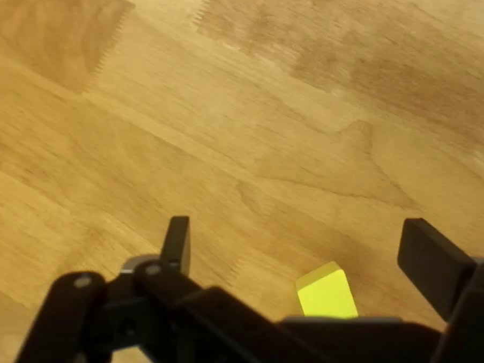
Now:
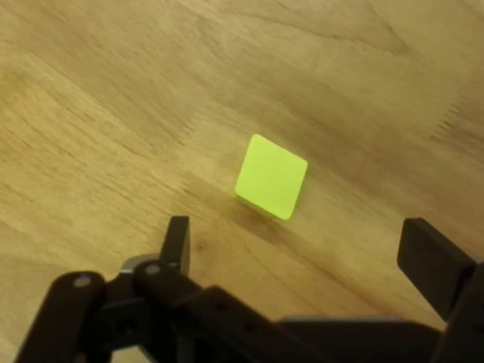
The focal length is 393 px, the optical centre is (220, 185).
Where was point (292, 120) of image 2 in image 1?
[319, 264]
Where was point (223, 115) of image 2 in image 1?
[261, 260]
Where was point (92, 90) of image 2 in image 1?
[156, 241]
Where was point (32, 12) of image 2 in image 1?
[107, 179]
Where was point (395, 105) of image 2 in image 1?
hidden
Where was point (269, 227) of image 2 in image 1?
hidden
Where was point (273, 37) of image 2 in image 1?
[299, 196]
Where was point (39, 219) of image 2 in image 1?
hidden
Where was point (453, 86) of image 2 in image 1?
[455, 234]
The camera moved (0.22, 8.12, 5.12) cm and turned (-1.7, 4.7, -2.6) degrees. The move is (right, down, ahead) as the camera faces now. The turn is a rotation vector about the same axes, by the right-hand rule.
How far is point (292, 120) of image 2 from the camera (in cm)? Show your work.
Match in image 1: (319, 264)
Lens distortion: small
Corrected for the turn = (319, 264) rotated by (1.7, -4.7, 2.6) degrees = (282, 254)
Shift in y = 254 - 120 = 134 px
Pixels from centre = 254 - 185 = 69 px
Depth = (focal length * move down - pixels from centre * move ahead) / shift = (393 * 8.12 - 69 * 5.12) / 134 = (3191.16 - 353.28) / 134 = 2837.88 / 134 = 21.2 cm
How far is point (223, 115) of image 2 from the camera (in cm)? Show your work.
Match in image 1: (261, 260)
Lens distortion: small
Corrected for the turn = (261, 260) rotated by (1.7, -4.7, 2.6) degrees = (225, 249)
Shift in y = 249 - 115 = 134 px
Pixels from centre = 249 - 185 = 64 px
Depth = (focal length * move down - pixels from centre * move ahead) / shift = (393 * 8.12 - 64 * 5.12) / 134 = (3191.16 - 327.68) / 134 = 2863.48 / 134 = 21.4 cm
